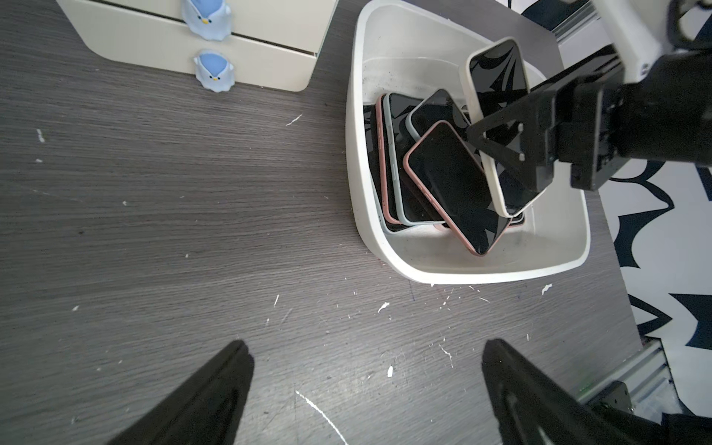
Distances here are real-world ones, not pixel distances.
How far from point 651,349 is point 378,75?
738 millimetres

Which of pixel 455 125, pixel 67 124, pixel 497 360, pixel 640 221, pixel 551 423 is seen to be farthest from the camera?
pixel 640 221

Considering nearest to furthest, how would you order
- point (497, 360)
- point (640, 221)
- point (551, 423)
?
point (551, 423)
point (497, 360)
point (640, 221)

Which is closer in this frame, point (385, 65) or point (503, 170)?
point (503, 170)

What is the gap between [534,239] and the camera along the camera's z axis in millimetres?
382

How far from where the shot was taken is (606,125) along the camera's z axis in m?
0.150

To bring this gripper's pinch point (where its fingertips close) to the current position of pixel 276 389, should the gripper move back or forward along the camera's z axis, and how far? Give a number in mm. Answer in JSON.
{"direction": "forward", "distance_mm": 115}

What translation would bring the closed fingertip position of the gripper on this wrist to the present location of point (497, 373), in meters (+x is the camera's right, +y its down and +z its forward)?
(0.048, 0.003, -0.007)

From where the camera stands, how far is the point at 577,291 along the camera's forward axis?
1.425 ft

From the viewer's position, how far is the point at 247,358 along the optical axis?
0.095m

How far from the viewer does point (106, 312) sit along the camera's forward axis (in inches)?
6.92

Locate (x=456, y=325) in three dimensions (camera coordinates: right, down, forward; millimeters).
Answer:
(115, 126, 303)

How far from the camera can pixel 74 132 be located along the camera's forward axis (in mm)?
187

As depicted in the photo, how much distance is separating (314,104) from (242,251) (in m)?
0.169

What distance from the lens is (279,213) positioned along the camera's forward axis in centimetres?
24.1

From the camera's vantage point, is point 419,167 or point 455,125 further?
point 455,125

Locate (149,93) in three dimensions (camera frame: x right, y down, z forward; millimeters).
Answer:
(-184, -98, 214)

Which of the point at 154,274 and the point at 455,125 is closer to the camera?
the point at 154,274

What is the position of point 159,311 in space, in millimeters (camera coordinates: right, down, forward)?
(-153, 69, 188)

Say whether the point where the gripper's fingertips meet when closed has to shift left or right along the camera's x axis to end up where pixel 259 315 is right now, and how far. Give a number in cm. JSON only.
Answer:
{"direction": "left", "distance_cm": 8.9}

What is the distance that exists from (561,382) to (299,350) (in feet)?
1.299

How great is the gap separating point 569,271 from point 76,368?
61.3cm

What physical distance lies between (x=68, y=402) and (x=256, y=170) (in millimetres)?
193

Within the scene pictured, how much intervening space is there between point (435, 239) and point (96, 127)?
1.111ft

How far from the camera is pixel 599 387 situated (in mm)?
402

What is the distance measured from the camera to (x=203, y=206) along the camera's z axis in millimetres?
214

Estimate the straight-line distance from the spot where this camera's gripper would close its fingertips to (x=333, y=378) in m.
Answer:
0.167
